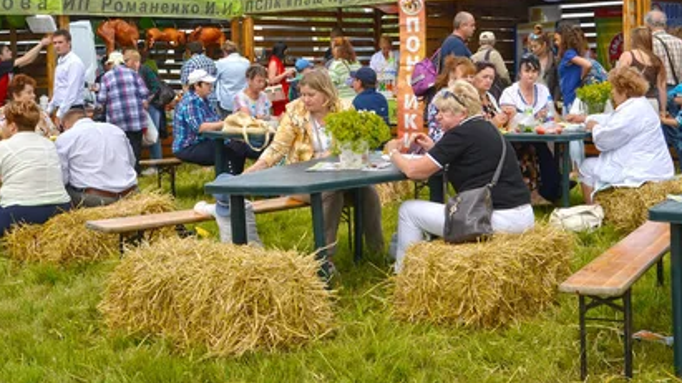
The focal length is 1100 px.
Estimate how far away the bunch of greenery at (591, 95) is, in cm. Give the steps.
Edges: (577, 97), (610, 97)
True size ≈ 26.0 cm
Size in the image = 610 - 577 = 33 px
Depth = focal length × true size / size in the image = 1100 × 26.0 / 33 = 866.7 cm
